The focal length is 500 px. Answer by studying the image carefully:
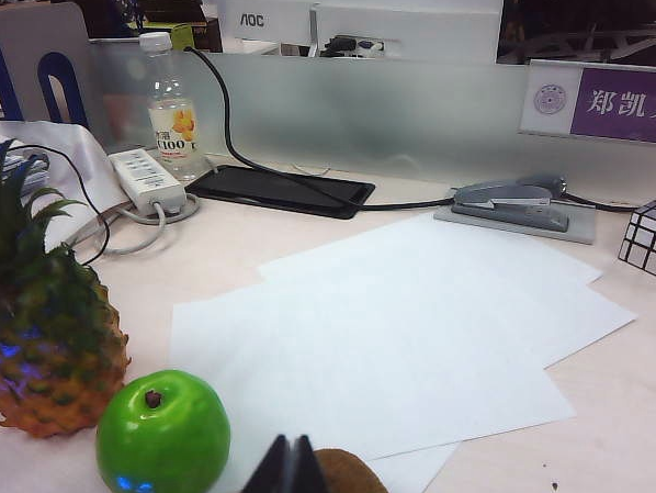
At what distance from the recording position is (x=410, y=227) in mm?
601

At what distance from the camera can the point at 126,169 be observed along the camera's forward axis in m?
0.691

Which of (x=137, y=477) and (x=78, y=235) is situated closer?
(x=137, y=477)

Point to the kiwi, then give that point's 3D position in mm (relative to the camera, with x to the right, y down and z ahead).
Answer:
(352,481), at (13, 127, 271)

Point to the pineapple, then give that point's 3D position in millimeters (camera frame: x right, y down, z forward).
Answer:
(47, 338), at (-175, 58, 317)

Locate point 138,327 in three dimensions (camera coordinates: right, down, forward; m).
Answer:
(-0.174, 0.075, 0.465)

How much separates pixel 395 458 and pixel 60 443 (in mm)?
236

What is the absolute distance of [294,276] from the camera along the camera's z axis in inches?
20.64

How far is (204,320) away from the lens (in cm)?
46.9

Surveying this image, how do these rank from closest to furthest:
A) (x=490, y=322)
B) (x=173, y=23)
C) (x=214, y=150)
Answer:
(x=490, y=322) < (x=214, y=150) < (x=173, y=23)

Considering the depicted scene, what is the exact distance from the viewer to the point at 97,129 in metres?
0.866

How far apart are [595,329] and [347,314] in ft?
0.713

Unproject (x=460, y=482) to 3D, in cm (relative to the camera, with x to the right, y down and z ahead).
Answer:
(8.4, 15.0, 31.8)

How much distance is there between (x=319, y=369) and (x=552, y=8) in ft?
2.099

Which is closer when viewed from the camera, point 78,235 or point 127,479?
point 127,479

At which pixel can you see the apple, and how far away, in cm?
[162, 438], 28.4 cm

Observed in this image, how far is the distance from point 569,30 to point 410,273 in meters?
0.494

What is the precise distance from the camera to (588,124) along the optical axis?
59.5 cm

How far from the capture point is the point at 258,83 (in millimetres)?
748

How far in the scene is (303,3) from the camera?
84.6 centimetres
